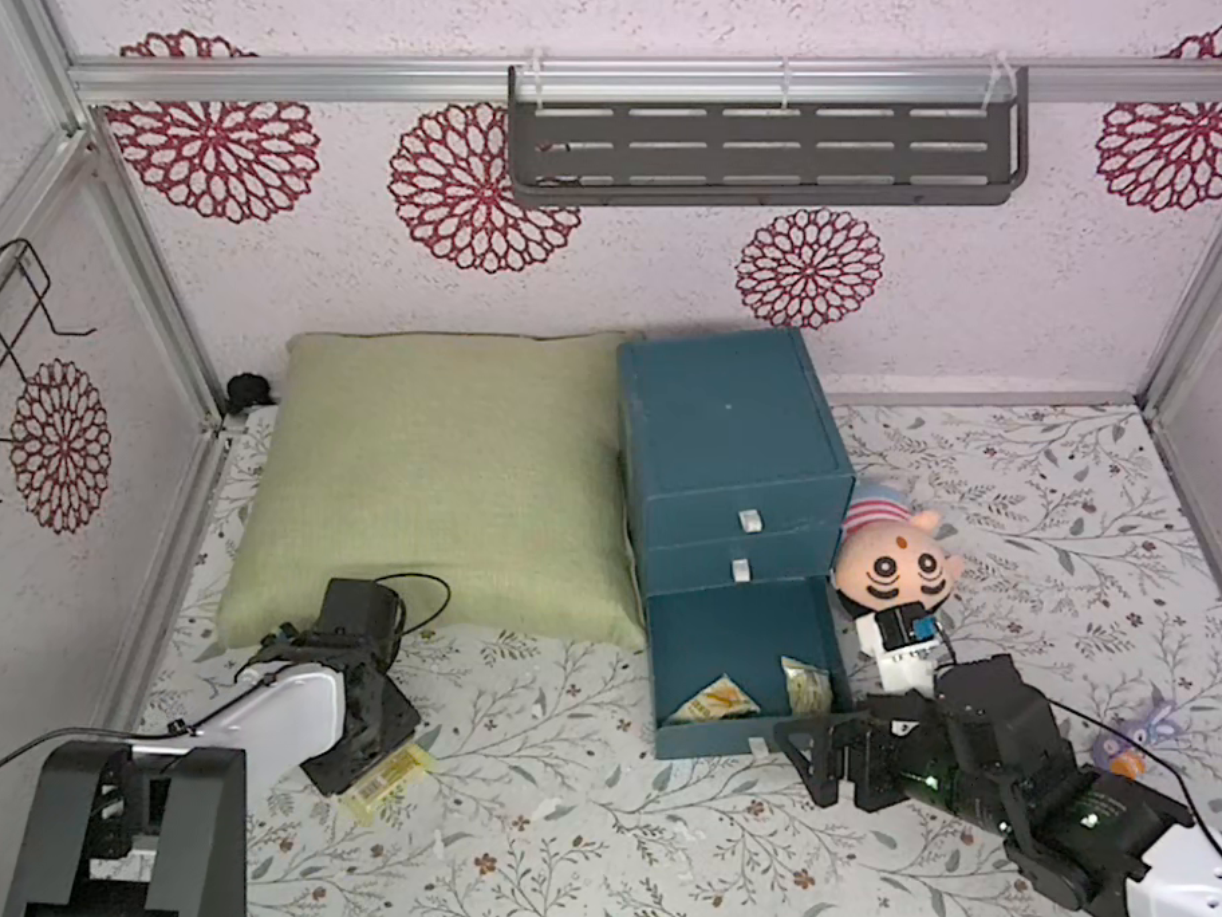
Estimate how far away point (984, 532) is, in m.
1.121
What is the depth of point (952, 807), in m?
0.693
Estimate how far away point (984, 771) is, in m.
0.641
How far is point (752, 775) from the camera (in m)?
0.933
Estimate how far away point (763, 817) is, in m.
0.908
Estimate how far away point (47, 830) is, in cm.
46.9
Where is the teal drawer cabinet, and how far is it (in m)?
(737, 455), 0.894 m
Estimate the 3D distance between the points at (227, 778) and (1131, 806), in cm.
51.3
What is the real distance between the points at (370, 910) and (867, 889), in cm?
42.9
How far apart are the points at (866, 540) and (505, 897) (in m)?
0.481
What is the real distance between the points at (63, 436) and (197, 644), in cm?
24.2
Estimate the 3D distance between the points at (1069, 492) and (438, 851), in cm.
79.6
